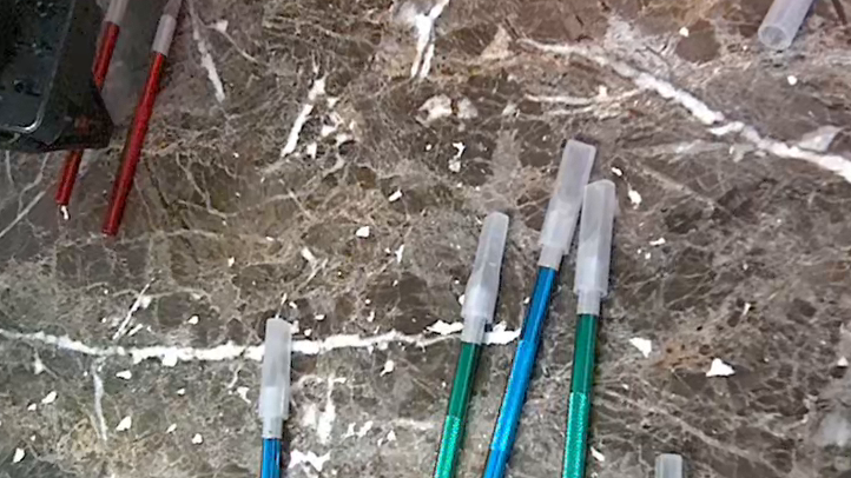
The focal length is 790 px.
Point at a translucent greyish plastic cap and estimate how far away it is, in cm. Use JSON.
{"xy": [593, 261], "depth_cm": 29.0}
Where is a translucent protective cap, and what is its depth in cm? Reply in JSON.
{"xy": [576, 159], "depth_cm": 30.5}
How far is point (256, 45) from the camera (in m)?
0.40
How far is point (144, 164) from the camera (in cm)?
41.2
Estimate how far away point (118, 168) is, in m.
0.41
